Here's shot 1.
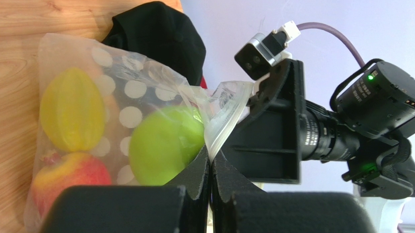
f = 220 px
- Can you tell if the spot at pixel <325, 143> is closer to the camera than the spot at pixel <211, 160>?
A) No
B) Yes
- A
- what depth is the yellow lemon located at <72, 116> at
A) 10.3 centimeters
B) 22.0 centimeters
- B
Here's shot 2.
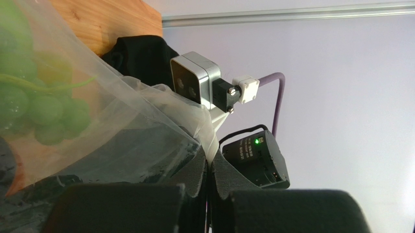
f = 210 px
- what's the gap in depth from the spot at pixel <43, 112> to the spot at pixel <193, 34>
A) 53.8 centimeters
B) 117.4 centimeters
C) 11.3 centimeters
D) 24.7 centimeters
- A
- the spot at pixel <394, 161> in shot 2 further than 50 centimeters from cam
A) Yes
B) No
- A
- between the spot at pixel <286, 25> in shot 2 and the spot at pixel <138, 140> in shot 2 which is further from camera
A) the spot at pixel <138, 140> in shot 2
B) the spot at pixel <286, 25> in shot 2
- B
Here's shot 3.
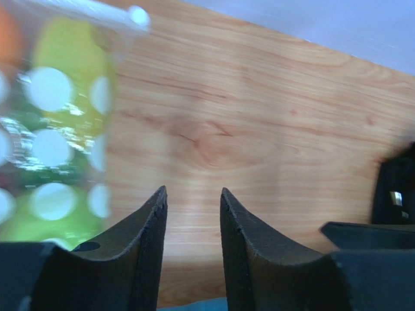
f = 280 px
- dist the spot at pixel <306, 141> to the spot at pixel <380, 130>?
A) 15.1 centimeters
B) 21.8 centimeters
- A
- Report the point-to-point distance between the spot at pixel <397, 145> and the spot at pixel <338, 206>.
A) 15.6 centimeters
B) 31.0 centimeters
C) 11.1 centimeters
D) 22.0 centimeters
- A
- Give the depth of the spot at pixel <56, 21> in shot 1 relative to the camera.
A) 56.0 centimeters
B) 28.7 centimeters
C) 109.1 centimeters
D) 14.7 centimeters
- B
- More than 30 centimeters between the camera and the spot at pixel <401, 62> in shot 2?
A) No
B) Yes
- B
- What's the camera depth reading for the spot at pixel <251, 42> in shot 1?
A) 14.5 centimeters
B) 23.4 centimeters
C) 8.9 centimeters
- B
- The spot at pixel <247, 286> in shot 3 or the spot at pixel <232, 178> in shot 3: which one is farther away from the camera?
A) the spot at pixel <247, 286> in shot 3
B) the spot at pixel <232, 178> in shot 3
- B
